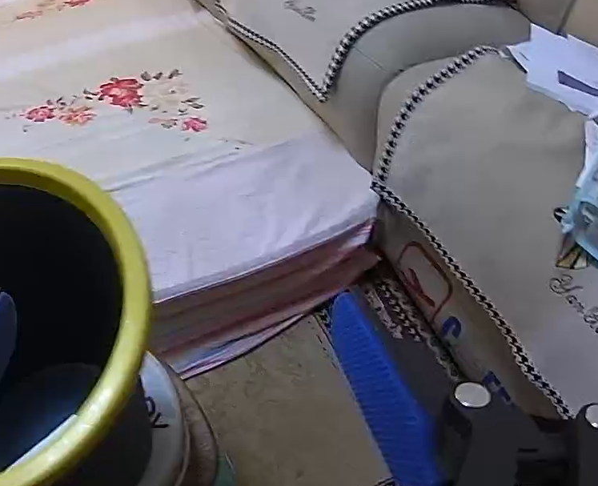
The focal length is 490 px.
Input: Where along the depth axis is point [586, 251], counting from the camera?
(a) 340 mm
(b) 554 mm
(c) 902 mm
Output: b
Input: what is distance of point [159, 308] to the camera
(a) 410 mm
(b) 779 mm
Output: b
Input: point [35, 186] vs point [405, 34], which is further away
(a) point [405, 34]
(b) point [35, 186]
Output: a
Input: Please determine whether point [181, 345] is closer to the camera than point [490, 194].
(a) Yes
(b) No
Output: b
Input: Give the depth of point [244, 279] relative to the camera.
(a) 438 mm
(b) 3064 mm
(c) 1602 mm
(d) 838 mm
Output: d
